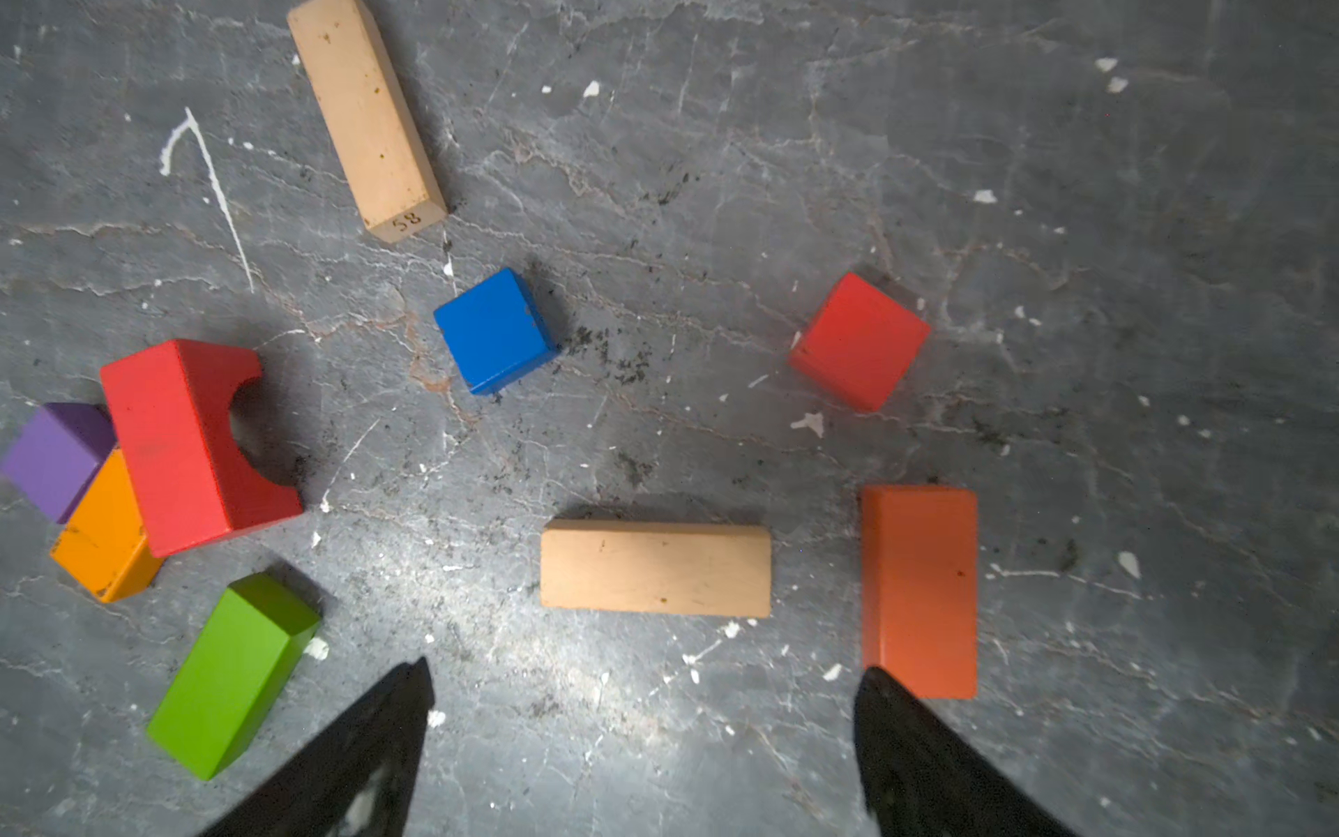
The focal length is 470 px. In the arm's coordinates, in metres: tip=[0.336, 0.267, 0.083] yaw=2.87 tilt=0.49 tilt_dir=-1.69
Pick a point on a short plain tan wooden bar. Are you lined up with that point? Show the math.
Short plain tan wooden bar: pixel (657, 570)
Where the gripper would land: (649, 589)
Error right in the image: about 0.003 m
Error up in the image: about 0.006 m
Image right, in the arm's axes = (cos(yaw), sin(yaw)) = (cos(2.87), sin(2.87)) = (-0.963, 0.268)
Image up, in the arm's axes = (-sin(yaw), cos(yaw)) = (-0.268, -0.963)
Move = error right * image right + error up * image up = 0.003 * (-0.963, 0.268) + 0.006 * (-0.268, -0.963) = (-0.004, -0.005) m
New position = tip + move = (0.336, 0.267) + (-0.004, -0.005) = (0.332, 0.262) m
Distance to move = sqrt((-0.004)^2 + (-0.005)^2) = 0.006 m
Lined up (within 0.02 m)? 0.006 < 0.02, so yes
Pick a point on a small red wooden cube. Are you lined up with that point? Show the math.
Small red wooden cube: pixel (859, 340)
Where the gripper would land: (649, 589)
Error right in the image: about 0.065 m
Error up in the image: about 0.074 m
Image right, in the arm's axes = (cos(yaw), sin(yaw)) = (cos(2.87), sin(2.87)) = (-0.963, 0.268)
Image up, in the arm's axes = (-sin(yaw), cos(yaw)) = (-0.268, -0.963)
Move = error right * image right + error up * image up = 0.065 * (-0.963, 0.268) + 0.074 * (-0.268, -0.963) = (-0.082, -0.054) m
New position = tip + move = (0.336, 0.267) + (-0.082, -0.054) = (0.254, 0.213) m
Distance to move = sqrt((-0.082)^2 + (-0.054)^2) = 0.098 m
Lined up (within 0.02 m)? 0.098 >= 0.02, so no
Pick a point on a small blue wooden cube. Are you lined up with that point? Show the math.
Small blue wooden cube: pixel (496, 329)
Where the gripper would land: (649, 589)
Error right in the image: about -0.049 m
Error up in the image: about 0.080 m
Image right, in the arm's axes = (cos(yaw), sin(yaw)) = (cos(2.87), sin(2.87)) = (-0.963, 0.268)
Image up, in the arm's axes = (-sin(yaw), cos(yaw)) = (-0.268, -0.963)
Move = error right * image right + error up * image up = -0.049 * (-0.963, 0.268) + 0.080 * (-0.268, -0.963) = (0.026, -0.090) m
New position = tip + move = (0.336, 0.267) + (0.026, -0.090) = (0.362, 0.177) m
Distance to move = sqrt(0.026^2 + (-0.090)^2) = 0.094 m
Lined up (within 0.02 m)? 0.094 >= 0.02, so no
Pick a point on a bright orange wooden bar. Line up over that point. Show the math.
Bright orange wooden bar: pixel (106, 535)
Where the gripper would land: (649, 589)
Error right in the image: about -0.196 m
Error up in the image: about 0.014 m
Image right, in the arm's axes = (cos(yaw), sin(yaw)) = (cos(2.87), sin(2.87)) = (-0.963, 0.268)
Image up, in the arm's axes = (-sin(yaw), cos(yaw)) = (-0.268, -0.963)
Move = error right * image right + error up * image up = -0.196 * (-0.963, 0.268) + 0.014 * (-0.268, -0.963) = (0.185, -0.066) m
New position = tip + move = (0.336, 0.267) + (0.185, -0.066) = (0.521, 0.201) m
Distance to move = sqrt(0.185^2 + (-0.066)^2) = 0.196 m
Lined up already (within 0.02 m)? 0.196 >= 0.02, so no
